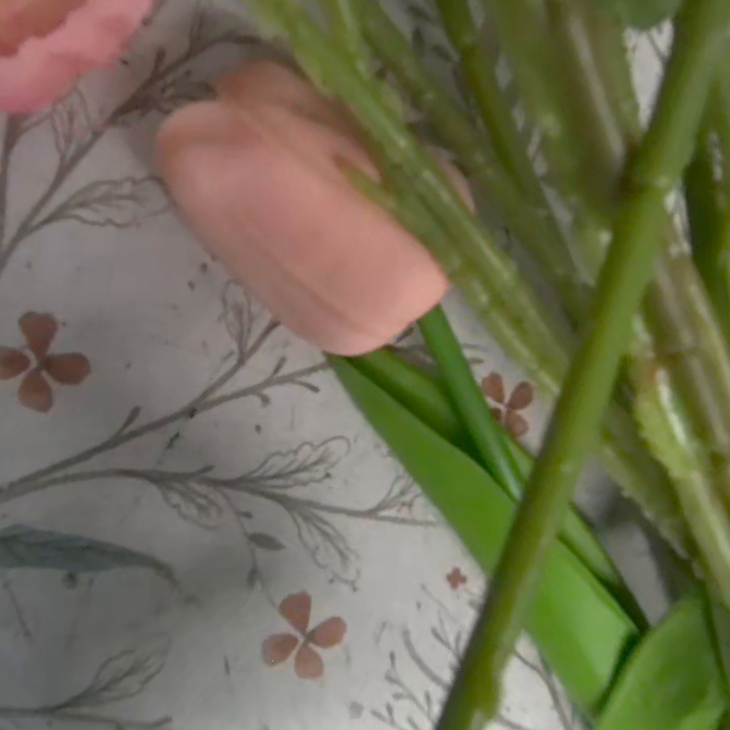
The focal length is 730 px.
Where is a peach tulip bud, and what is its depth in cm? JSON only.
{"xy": [298, 208], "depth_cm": 9.9}
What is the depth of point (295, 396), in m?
0.127
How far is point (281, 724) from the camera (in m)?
0.128
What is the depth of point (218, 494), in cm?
12.4
